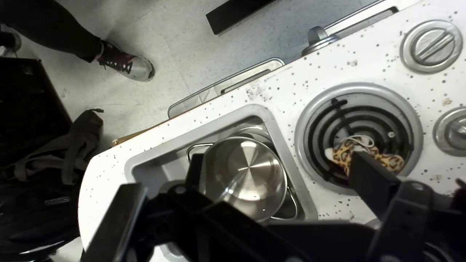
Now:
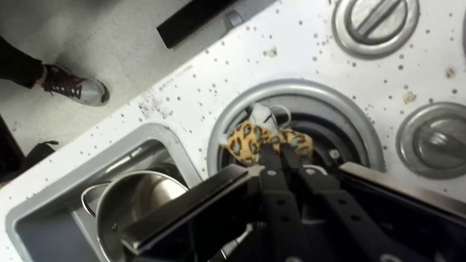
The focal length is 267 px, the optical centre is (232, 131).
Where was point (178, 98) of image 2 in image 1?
[278, 88]
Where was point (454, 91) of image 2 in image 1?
out of view
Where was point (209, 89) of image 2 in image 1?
[302, 84]
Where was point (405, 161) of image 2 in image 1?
[437, 143]
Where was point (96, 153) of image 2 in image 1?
[207, 122]
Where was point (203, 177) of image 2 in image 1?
[288, 144]
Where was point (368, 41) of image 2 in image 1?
[424, 63]
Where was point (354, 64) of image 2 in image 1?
[411, 76]
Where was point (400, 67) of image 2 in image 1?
[443, 81]
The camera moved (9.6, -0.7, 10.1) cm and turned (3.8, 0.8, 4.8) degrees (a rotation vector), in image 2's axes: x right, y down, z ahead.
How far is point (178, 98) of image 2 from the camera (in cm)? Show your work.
Same point in image 1: (278, 88)
Lens distortion: small
Corrected for the turn = (278, 88) rotated by (-3.8, -0.8, -4.8) degrees = (271, 103)
Shift in x = 271 - 178 = 93 px
Pixels from centre = 271 - 232 = 39 px
Depth = (focal length * move right - pixels from centre * move ahead) / shift = (267 * 9.6 - 39 * 10.1) / 93 = (2563.2 - 393.9) / 93 = 2169.3 / 93 = 23.3 cm
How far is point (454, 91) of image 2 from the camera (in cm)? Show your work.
Same point in image 1: out of view, so can't triangulate
Depth by eye ≈ 18.3 cm
